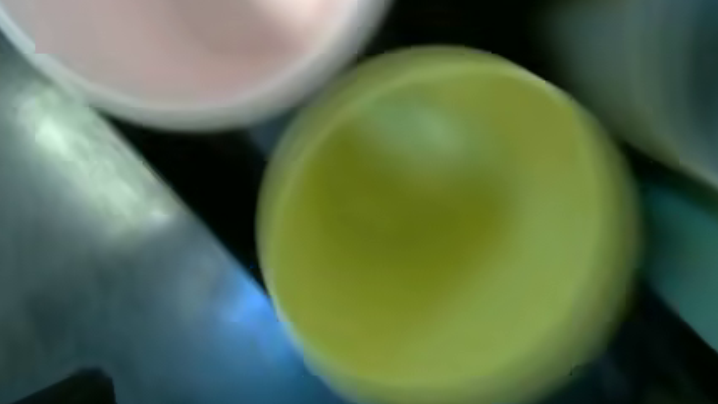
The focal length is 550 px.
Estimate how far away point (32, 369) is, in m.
0.211
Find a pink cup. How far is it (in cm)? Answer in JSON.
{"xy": [195, 36], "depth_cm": 17.8}
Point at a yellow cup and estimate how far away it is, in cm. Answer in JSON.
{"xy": [448, 233], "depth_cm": 14.0}
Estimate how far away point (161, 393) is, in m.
0.220
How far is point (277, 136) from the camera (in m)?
0.200
